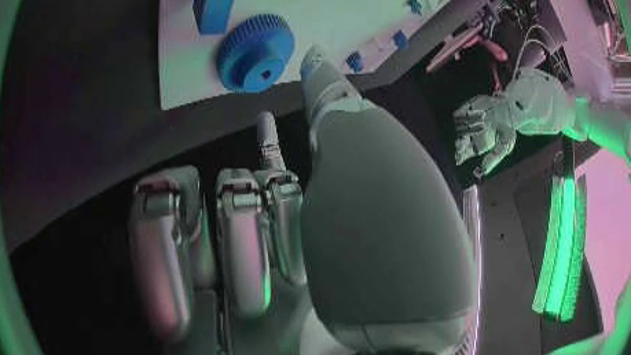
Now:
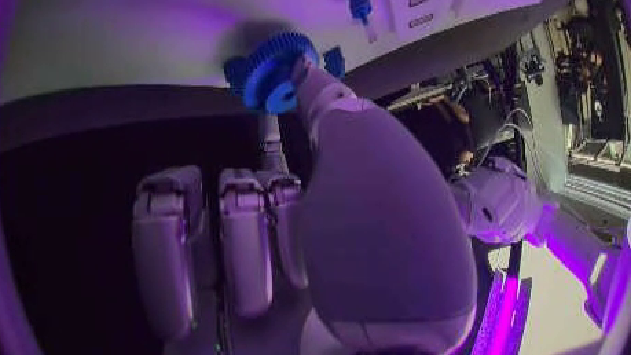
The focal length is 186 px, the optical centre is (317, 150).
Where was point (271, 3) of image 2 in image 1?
[379, 18]
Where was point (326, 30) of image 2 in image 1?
[397, 23]
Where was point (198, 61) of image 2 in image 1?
[337, 57]
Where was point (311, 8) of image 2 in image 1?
[393, 15]
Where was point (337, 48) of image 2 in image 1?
[401, 31]
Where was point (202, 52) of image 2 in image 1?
[341, 51]
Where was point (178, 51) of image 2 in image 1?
[332, 52]
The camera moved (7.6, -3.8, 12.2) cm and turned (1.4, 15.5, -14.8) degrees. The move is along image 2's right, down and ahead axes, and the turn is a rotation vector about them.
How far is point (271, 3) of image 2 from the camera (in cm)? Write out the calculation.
Same point in image 1: (379, 18)
Lens distortion: too large to triangulate
Estimated depth ≈ 9.4 cm
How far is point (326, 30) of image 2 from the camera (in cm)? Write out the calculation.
Same point in image 1: (397, 23)
Lens distortion: too large to triangulate
Estimated depth ≈ 14.1 cm
